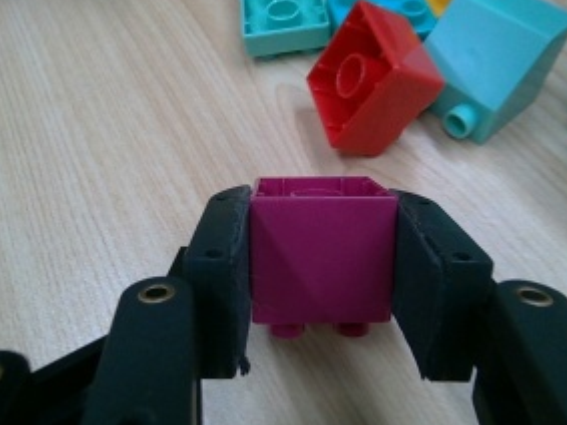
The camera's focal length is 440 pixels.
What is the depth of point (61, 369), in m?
0.065
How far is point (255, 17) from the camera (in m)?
0.172
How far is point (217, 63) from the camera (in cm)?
17.2
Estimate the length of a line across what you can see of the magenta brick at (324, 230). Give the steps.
Physical size ≈ 3.5 cm
Edge pixels: (324, 177), (324, 323)
Size in the image = 323 - 177 = 146 px
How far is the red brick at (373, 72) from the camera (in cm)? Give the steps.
Physical size ≈ 3.7 cm
Edge pixels: (323, 123), (414, 32)
Size in the image = √((414 - 323)² + (123 - 32)²) = 129 px
Depth = focal length × physical size / size in the image = 440 × 3.7 / 129 = 12.6 cm
